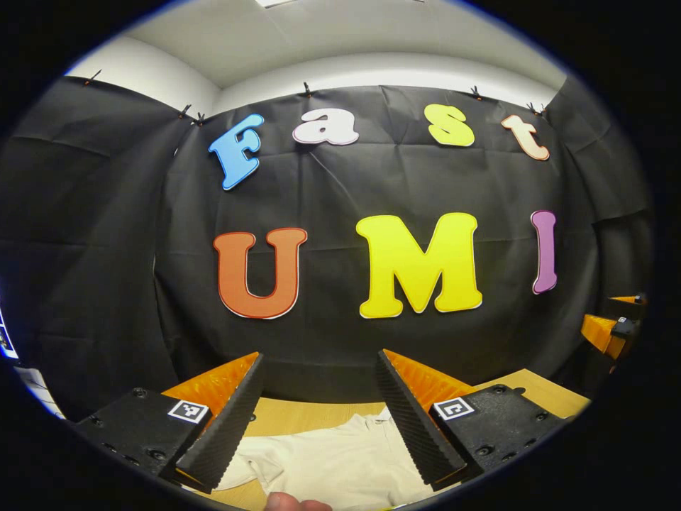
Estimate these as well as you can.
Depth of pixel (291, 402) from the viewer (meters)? Roughly 0.543 m.
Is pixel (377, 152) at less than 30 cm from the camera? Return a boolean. False
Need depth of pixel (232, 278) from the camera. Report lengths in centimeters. Roughly 61.7 cm.
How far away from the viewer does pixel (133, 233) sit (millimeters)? Roughly 516 mm.
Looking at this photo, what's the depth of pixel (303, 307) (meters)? Roughly 0.587 m.
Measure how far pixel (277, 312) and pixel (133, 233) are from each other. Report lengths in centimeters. Roughly 58.5 cm.
